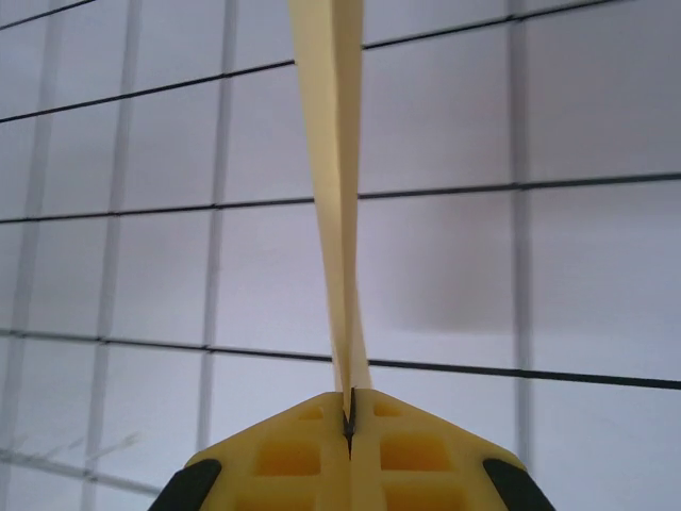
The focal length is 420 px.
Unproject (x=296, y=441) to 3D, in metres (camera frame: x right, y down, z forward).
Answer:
(-0.007, 0.030, 0.070)

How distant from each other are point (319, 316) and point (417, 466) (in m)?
0.194

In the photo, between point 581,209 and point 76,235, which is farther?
point 76,235

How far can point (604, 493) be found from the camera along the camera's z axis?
0.200 meters

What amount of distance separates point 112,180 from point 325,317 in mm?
217

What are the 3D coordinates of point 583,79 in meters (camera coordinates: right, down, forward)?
(0.132, -0.098, 0.225)

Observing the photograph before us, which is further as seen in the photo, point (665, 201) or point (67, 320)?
point (67, 320)

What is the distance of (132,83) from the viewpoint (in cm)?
34.4

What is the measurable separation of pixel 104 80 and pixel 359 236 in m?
0.273

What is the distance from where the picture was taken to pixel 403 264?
24.7cm

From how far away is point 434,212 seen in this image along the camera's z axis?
0.245 meters

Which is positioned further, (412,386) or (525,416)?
(412,386)

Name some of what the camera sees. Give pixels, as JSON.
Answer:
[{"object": "thin folded paper", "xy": [333, 161]}]

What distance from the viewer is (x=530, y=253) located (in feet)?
0.735

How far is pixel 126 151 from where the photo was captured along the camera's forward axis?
338mm

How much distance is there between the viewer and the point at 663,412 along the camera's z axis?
196mm

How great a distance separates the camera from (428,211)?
246 mm

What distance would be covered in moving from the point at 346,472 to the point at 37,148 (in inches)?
17.34
